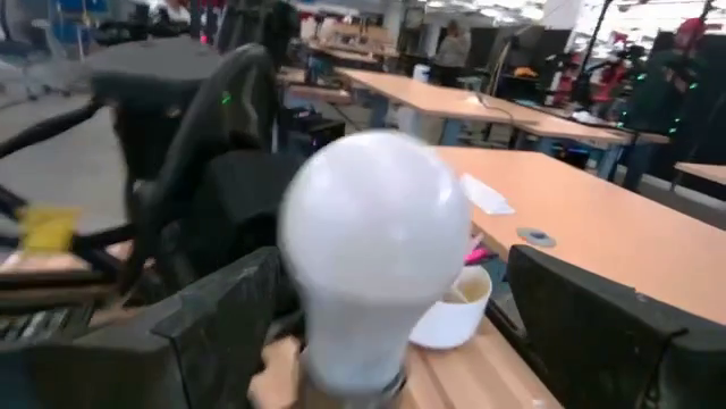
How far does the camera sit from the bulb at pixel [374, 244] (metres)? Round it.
0.10 metres, roughly.
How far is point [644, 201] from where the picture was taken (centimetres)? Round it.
The camera is 110 centimetres from point [644, 201].
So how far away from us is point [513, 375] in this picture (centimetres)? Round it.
Around 49 centimetres.
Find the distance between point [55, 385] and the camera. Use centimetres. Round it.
The camera is 4 centimetres from point [55, 385].
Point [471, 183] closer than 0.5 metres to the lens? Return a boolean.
False
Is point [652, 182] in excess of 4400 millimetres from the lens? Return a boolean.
False
